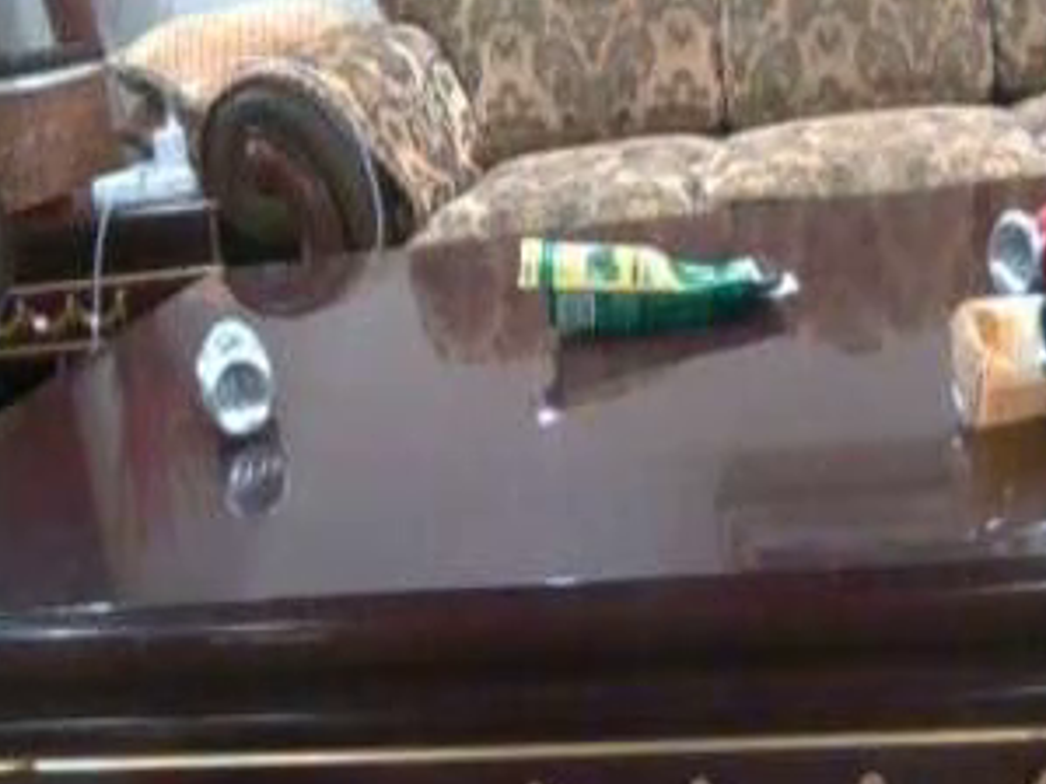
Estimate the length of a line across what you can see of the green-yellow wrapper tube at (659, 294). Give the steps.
Real size ≈ 23.4 cm
Edges: (521, 284), (765, 302)
Size in the image = sqrt((765 - 521)^2 + (302 - 284)^2) = 245 px
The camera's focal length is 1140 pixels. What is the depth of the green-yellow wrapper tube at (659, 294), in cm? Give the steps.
Distance = focal length * real size / size in the image = 1140 * 23.4 / 245 = 108.9 cm
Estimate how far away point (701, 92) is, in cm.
231.7
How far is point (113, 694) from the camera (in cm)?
79.3
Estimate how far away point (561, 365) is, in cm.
103.4
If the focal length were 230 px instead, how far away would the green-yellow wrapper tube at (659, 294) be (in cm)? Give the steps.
Distance = focal length * real size / size in the image = 230 * 23.4 / 245 = 22.0 cm
